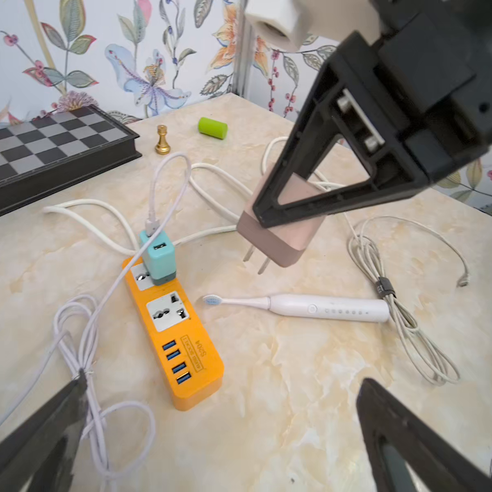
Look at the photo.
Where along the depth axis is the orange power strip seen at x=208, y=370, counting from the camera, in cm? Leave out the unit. 24.2
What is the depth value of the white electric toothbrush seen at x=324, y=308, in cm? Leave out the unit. 30.6
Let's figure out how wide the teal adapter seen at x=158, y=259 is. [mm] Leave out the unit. 31
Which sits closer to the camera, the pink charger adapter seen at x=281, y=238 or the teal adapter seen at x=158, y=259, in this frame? pink charger adapter
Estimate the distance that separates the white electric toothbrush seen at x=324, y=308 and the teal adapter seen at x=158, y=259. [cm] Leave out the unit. 18.7
